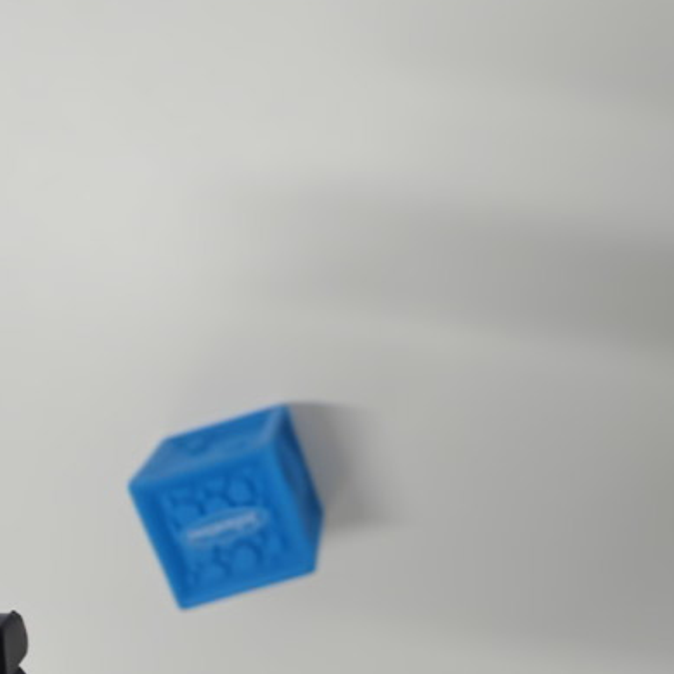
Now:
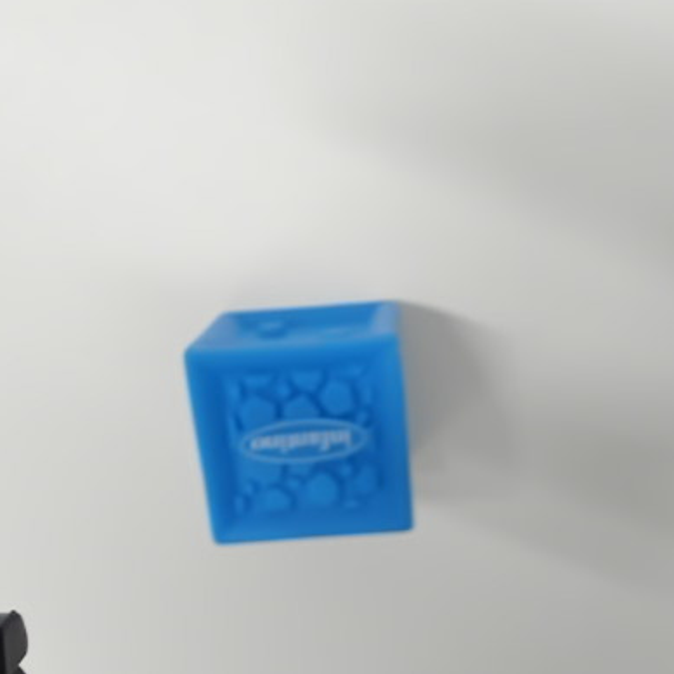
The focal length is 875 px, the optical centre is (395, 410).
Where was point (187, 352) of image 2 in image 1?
[130, 484]
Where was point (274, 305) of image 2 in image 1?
[199, 425]
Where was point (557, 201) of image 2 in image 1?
[382, 309]
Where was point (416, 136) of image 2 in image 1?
[270, 286]
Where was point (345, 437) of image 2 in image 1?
[252, 518]
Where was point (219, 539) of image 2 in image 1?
[182, 606]
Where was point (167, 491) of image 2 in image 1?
[154, 574]
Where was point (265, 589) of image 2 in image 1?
[244, 631]
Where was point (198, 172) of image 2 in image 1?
[123, 345]
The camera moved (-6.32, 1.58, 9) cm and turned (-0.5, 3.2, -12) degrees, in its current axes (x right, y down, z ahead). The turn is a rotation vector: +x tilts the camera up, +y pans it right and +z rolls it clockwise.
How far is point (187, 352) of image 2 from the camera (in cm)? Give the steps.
Match in image 1: (130, 484)
Lens distortion: small
Without the rotation = (130, 484) rotated by (0.5, -3.2, 12) degrees = (67, 415)
Shift in x = 67 - 187 = -120 px
Pixels from centre = 67 - 395 = -328 px
Depth = (focal length × move right - pixels from centre × move ahead) / shift = (875 × (-6.32) - (-328) × 9) / (-120) = (-5530 - (-2952)) / (-120) = -2578 / (-120) = 21.5 cm
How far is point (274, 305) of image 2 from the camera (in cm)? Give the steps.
Match in image 1: (199, 425)
Lens distortion: small
Without the rotation = (199, 425) rotated by (0.5, -3.2, 12) degrees = (149, 371)
Shift in x = 149 - 274 = -125 px
Pixels from centre = 149 - 395 = -246 px
Depth = (focal length × move right - pixels from centre × move ahead) / shift = (875 × (-6.32) - (-246) × 9) / (-125) = (-5530 - (-2214)) / (-125) = -3316 / (-125) = 26.5 cm
